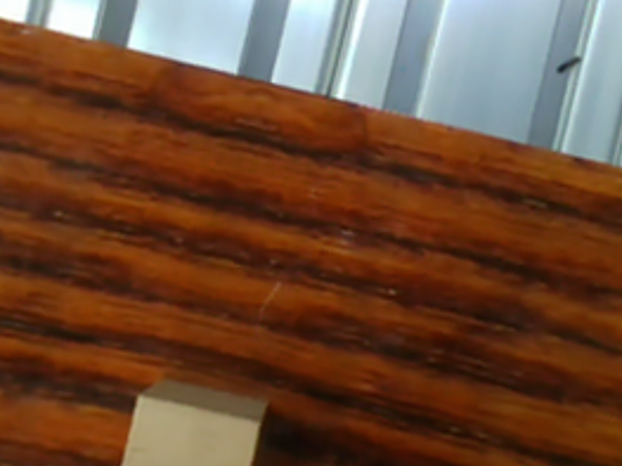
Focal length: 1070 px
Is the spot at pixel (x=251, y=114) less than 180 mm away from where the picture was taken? No
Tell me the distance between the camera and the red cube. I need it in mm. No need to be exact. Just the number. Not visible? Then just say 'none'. none
